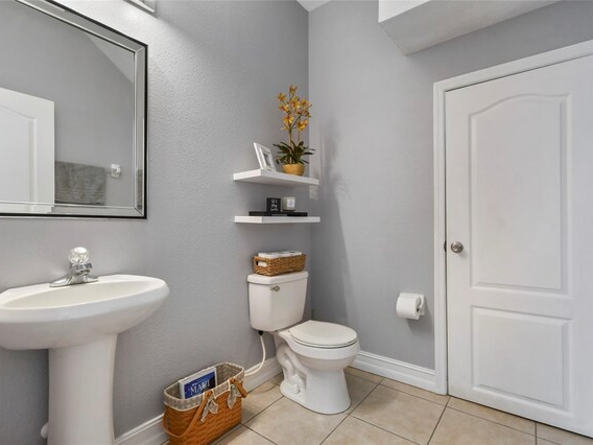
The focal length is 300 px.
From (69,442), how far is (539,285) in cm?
224

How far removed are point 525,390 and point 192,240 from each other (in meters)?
2.03

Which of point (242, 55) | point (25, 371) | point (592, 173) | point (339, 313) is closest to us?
point (25, 371)

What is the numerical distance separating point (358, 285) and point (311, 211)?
71 centimetres

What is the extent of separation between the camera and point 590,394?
1.54 m

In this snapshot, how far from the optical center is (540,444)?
59.4 inches

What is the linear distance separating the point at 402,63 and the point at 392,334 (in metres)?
1.90

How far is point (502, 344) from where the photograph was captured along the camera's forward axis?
1762mm

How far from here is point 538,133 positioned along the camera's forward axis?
5.45ft

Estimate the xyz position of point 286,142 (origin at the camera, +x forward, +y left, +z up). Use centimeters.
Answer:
(237, 8, 62)

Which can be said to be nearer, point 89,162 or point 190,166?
point 89,162

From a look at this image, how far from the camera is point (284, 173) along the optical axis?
6.60ft

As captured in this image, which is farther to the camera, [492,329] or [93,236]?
[492,329]

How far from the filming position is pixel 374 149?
7.33ft

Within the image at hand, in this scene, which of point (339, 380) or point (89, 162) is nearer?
point (89, 162)

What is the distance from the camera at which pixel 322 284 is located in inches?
99.2

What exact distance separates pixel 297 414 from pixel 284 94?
2158 millimetres

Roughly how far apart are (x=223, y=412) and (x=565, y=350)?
5.90 feet

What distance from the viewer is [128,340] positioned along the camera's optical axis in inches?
55.6

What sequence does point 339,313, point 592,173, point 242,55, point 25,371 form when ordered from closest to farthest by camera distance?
1. point 25,371
2. point 592,173
3. point 242,55
4. point 339,313

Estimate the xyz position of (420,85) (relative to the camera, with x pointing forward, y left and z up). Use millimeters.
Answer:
(2044, -828, 919)

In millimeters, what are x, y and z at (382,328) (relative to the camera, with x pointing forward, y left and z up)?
(2211, -624, -768)

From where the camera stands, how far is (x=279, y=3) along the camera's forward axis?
2.28 metres
